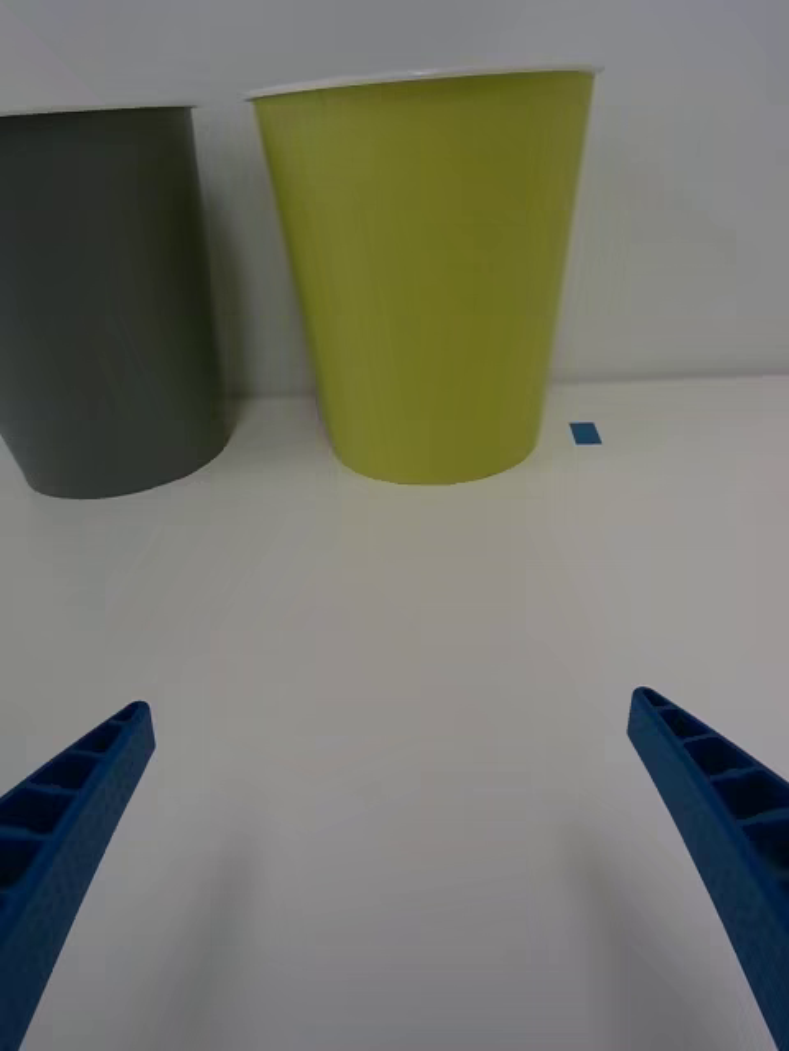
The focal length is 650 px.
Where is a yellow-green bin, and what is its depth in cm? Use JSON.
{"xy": [428, 253], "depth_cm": 34.6}
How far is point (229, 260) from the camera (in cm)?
52.4
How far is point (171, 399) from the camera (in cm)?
43.7
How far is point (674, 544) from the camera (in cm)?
36.1
